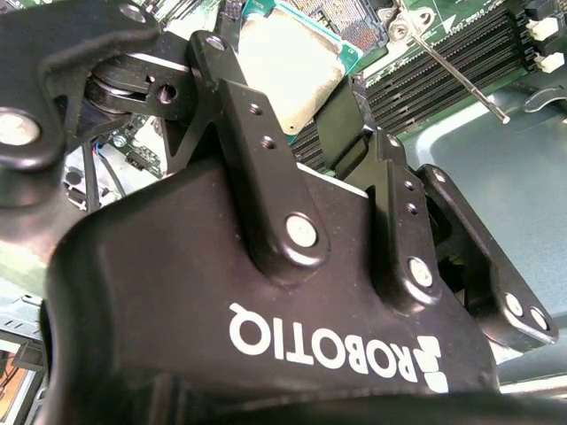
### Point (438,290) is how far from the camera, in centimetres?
8.4 cm

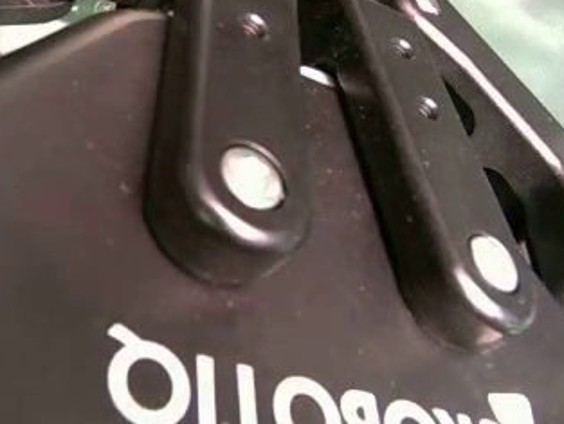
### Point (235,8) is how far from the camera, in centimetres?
9.3 cm

